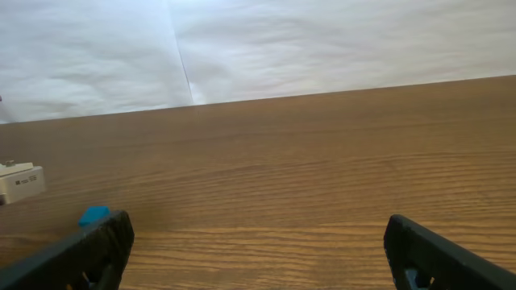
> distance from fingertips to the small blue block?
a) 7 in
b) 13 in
b)
